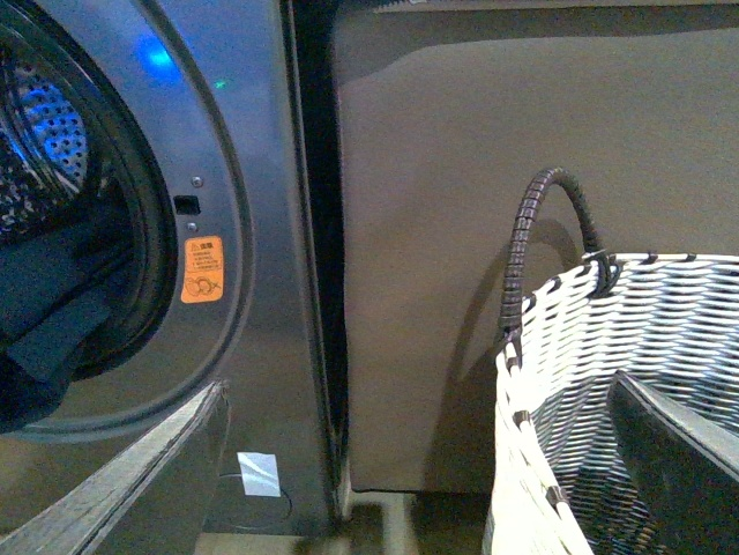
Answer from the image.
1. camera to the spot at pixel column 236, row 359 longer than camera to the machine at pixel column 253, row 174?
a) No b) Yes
b
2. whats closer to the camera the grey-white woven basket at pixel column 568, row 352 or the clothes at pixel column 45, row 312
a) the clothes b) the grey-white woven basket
b
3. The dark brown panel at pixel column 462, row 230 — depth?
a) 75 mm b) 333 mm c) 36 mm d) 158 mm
b
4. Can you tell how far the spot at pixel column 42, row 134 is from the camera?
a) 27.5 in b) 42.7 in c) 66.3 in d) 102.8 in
a
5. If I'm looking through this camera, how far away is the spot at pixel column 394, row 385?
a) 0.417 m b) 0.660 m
a
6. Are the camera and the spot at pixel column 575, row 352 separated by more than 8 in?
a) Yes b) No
a
